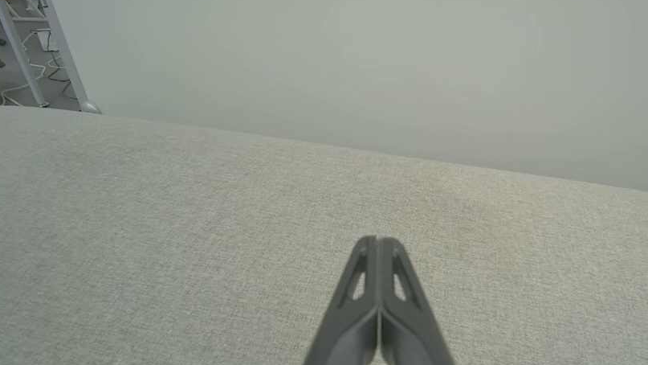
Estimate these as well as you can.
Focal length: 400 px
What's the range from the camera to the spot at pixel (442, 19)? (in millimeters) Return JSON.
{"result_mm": 536}

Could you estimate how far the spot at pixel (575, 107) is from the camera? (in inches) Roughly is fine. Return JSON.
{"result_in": 21}

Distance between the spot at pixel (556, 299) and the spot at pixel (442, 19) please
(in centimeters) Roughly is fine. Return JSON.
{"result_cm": 41}

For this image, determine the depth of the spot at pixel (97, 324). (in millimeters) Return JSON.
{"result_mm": 253}

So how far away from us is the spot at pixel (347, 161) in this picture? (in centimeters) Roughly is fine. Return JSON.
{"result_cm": 43}

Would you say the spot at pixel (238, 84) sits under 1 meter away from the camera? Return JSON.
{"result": true}

